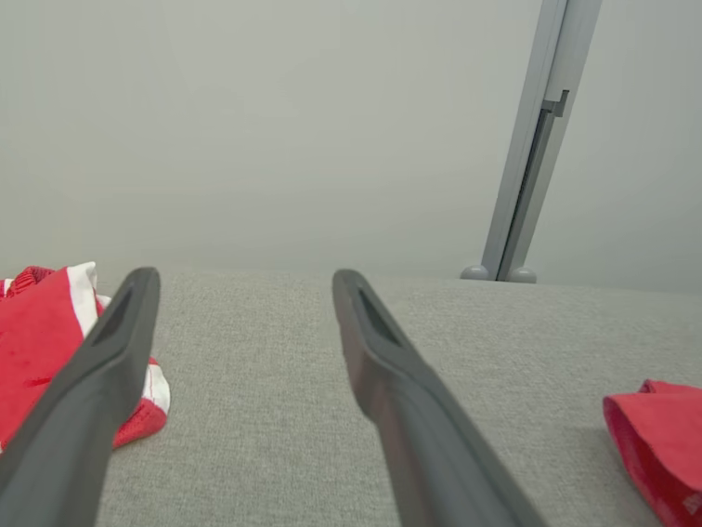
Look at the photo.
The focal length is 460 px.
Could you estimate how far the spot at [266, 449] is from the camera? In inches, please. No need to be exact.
9 in
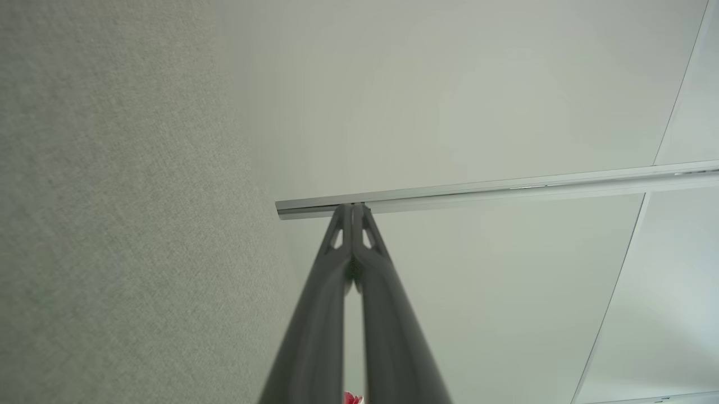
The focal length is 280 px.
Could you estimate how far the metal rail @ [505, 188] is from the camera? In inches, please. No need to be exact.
28 in
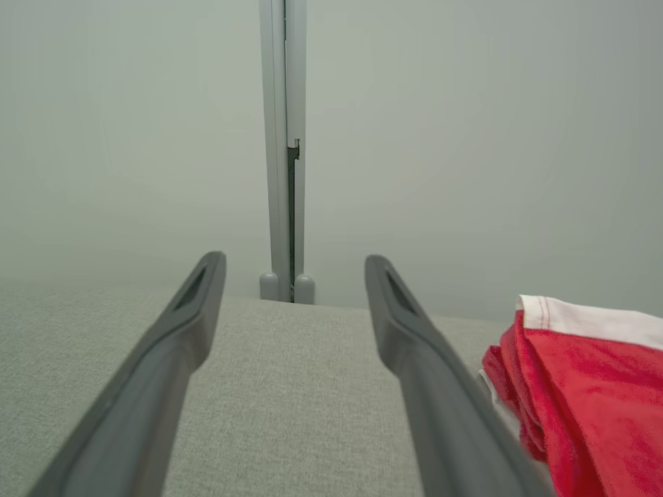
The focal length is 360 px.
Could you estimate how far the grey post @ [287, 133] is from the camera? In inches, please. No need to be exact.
23 in
